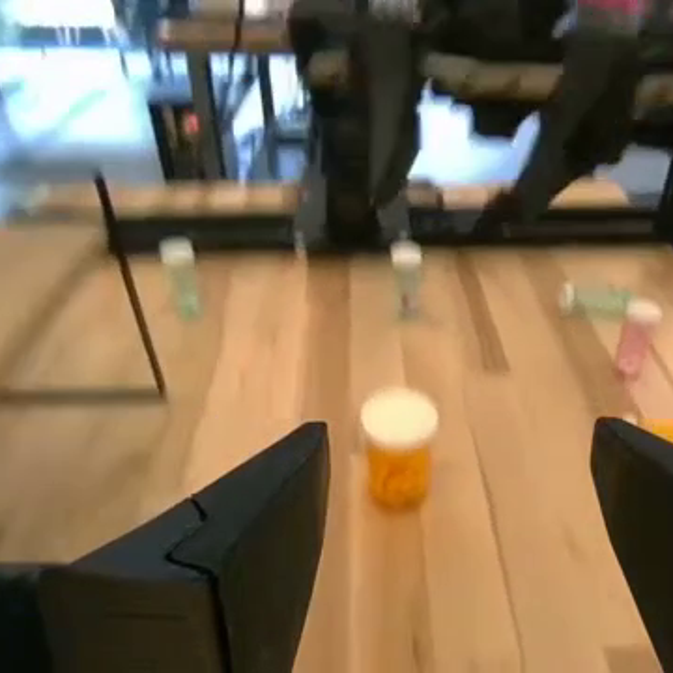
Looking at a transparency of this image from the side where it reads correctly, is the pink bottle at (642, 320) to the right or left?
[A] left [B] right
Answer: B
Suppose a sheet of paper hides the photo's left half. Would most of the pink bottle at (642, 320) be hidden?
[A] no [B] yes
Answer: A
